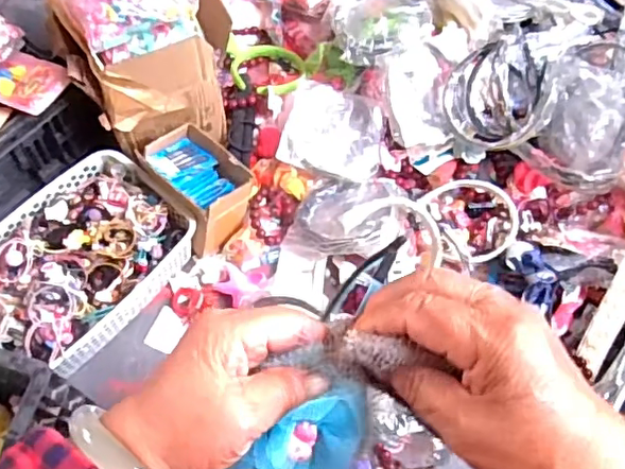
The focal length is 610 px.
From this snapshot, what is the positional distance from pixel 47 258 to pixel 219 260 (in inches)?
8.98

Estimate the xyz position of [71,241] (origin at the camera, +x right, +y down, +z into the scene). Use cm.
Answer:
(-30.4, 0.9, 76.0)

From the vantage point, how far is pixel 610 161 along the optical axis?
855 mm

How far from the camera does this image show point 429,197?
0.928 m

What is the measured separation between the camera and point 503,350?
0.243 metres

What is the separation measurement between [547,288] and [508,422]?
2.118ft

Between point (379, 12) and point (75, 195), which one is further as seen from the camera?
point (379, 12)

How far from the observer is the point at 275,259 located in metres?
0.874

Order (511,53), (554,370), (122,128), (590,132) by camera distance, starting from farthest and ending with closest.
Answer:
1. (511,53)
2. (590,132)
3. (122,128)
4. (554,370)

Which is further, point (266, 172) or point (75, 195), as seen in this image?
point (266, 172)

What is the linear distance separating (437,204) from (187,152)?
14.94 inches

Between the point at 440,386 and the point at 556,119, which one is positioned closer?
the point at 440,386

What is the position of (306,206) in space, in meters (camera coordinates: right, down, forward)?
(-0.009, -0.041, 0.889)

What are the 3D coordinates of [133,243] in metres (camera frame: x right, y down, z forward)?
(-0.230, 0.012, 0.774)

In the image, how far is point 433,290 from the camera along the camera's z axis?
0.893ft

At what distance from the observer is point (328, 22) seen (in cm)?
94.1

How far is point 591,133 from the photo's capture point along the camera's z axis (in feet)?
2.789

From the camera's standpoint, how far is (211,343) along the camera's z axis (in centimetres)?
27.5

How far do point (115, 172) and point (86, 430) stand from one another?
60.7 centimetres

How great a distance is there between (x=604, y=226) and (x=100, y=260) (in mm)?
712

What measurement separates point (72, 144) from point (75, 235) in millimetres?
163

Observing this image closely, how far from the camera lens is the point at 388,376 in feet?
0.932

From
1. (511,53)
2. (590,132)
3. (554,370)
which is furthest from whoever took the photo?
(511,53)
